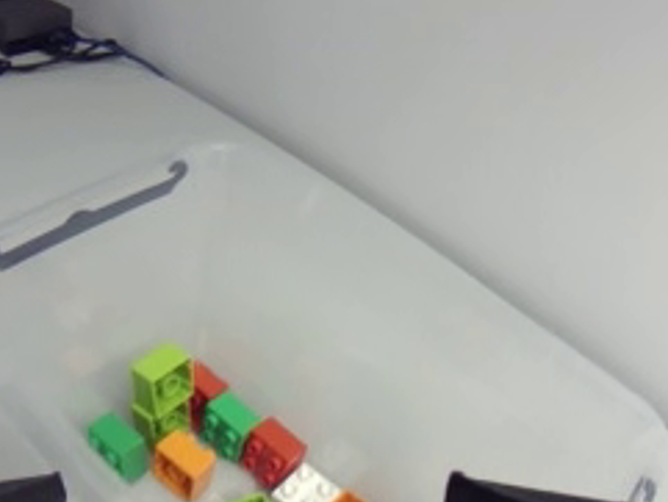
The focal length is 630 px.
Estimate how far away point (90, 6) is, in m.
0.894
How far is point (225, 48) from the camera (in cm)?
71.7
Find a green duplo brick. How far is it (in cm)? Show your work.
Pixel: (117, 445)
Edges: (97, 422), (146, 471)
Size in pixels = √((146 − 97)² + (471 − 422)²) = 69 px
Physical size ≈ 4.2 cm
Distance = focal length × physical size / size in pixels = 630 × 4.2 / 69 = 38.3 cm
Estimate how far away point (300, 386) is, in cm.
36.4
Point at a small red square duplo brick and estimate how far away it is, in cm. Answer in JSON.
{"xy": [273, 456], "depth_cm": 37.2}
